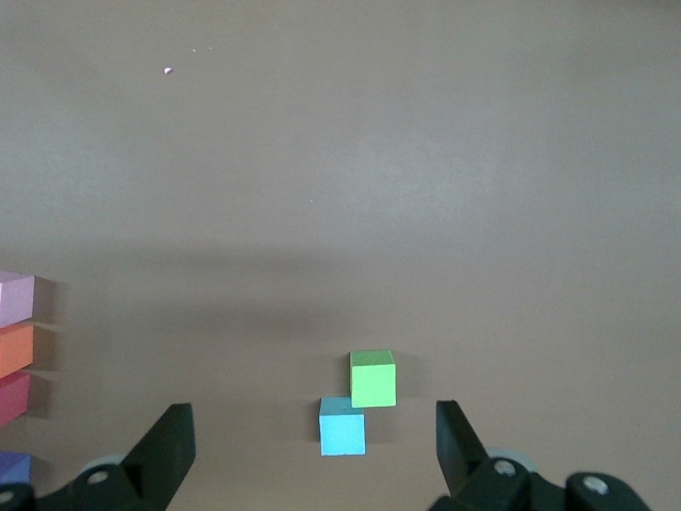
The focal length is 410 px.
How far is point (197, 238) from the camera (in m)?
0.59
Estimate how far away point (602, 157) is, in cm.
58.2
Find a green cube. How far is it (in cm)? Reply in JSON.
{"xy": [372, 367], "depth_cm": 55.7}
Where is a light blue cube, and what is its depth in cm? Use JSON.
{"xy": [342, 421], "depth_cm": 56.6}
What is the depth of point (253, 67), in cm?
56.8
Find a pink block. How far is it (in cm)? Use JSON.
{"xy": [17, 286], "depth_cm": 57.0}
